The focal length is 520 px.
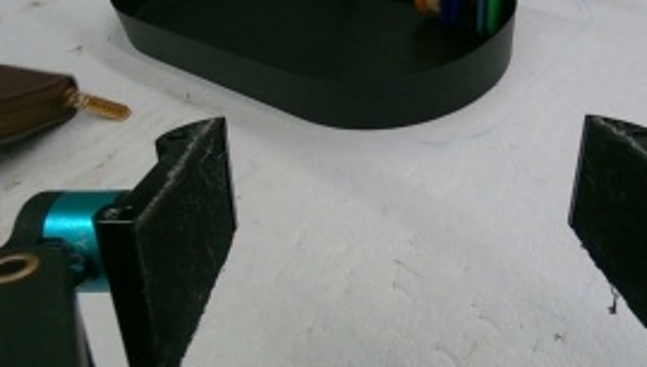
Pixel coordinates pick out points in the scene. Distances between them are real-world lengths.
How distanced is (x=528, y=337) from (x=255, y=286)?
0.337 feet

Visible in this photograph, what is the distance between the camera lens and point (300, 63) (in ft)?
1.04

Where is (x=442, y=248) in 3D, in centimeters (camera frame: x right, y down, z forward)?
(4.7, 2.6, 20.4)

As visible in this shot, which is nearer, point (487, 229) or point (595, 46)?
point (487, 229)

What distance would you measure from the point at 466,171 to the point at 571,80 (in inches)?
3.52

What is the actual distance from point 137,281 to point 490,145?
198 mm

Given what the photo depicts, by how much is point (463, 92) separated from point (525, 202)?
0.07m

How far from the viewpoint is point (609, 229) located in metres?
0.10

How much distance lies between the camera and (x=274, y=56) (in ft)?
1.08

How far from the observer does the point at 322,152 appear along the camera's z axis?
258mm

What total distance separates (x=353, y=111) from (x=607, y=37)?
0.16 meters

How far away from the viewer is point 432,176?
0.23 meters

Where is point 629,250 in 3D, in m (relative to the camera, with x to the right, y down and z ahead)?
(0.054, 0.012, 0.089)

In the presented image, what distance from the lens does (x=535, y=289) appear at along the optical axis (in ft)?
0.60

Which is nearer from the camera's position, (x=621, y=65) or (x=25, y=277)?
(x=25, y=277)

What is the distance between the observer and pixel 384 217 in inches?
8.69

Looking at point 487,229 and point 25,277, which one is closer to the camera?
point 25,277

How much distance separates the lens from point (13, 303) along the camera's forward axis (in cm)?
6.5

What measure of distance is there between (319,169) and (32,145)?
173 millimetres

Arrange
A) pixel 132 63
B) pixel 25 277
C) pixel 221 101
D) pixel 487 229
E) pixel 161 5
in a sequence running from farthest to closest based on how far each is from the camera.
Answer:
pixel 161 5 → pixel 132 63 → pixel 221 101 → pixel 487 229 → pixel 25 277

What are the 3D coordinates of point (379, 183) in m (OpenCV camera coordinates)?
(0.026, 0.000, 0.235)

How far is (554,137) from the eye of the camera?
0.24 m

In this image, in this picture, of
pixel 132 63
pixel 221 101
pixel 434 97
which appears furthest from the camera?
pixel 132 63
